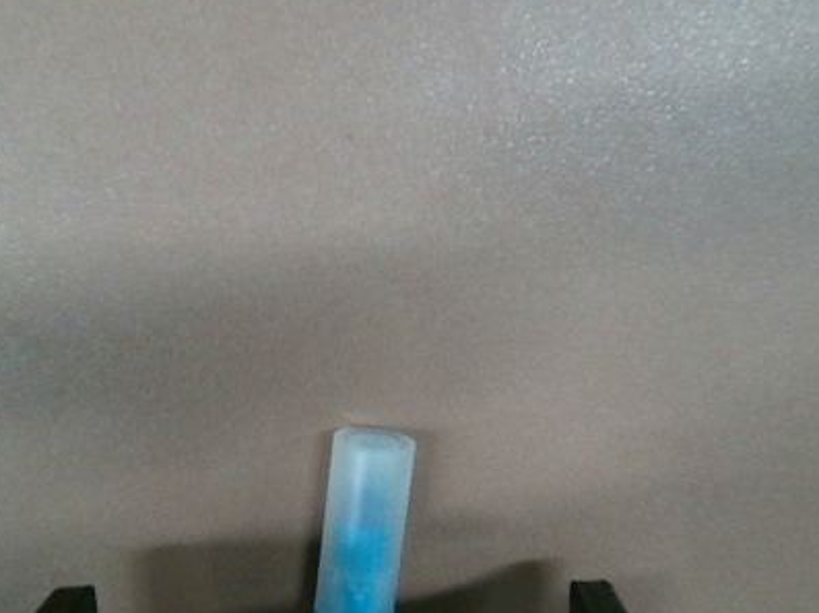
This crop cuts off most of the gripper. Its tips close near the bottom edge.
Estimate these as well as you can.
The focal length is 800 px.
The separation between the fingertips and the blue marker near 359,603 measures fifteen millimetres.
